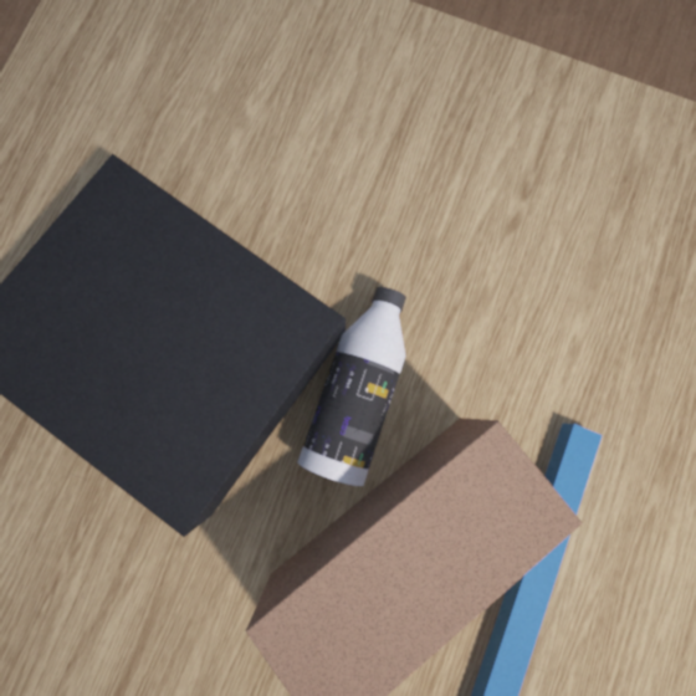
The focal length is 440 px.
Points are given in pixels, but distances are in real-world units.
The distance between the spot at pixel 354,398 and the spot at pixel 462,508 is 118 mm.
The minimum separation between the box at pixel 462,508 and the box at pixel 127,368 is 76 mm.
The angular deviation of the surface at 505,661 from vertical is 90 deg.
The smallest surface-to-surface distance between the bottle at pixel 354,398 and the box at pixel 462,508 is 13 mm.
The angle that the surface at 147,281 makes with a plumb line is 90 deg.
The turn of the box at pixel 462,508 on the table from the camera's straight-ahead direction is 48 deg.
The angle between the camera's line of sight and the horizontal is 82 deg.
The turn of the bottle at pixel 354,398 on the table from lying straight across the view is 71 deg.
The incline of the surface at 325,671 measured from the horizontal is 0 deg.
